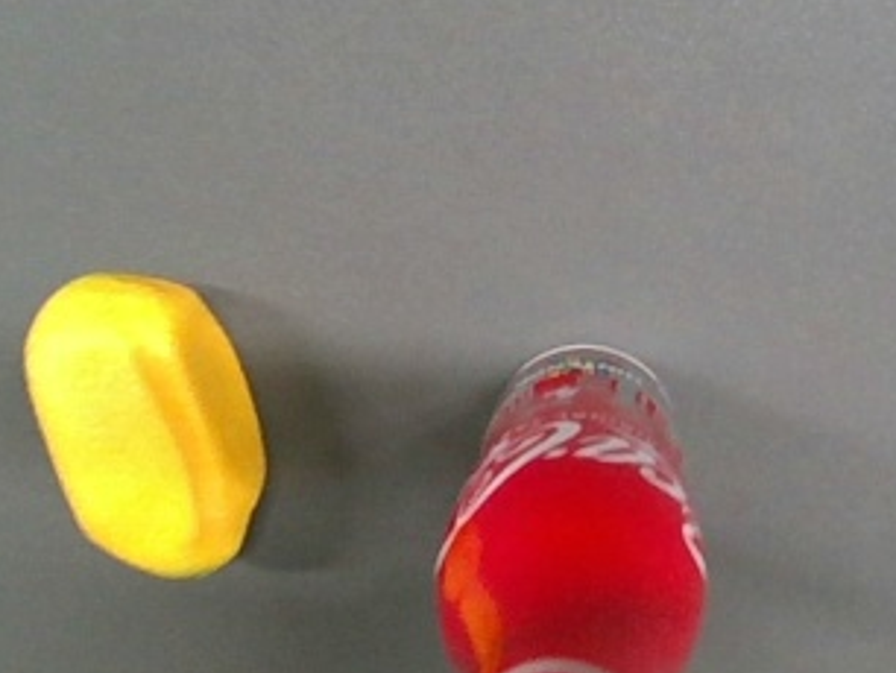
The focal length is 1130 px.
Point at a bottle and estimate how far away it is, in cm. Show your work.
Location: (572, 580)
Opposite edges: (446, 644), (698, 630)
Size in pixels = √((698 − 446)² + (644 − 630)²) = 252 px
Actual size ≈ 4.0 cm
Depth = focal length × actual size ÷ size in pixels = 1130 × 4.0 ÷ 252 = 17.9 cm
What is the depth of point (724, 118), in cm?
29.3
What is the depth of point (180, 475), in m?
0.266
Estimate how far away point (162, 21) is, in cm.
28.5
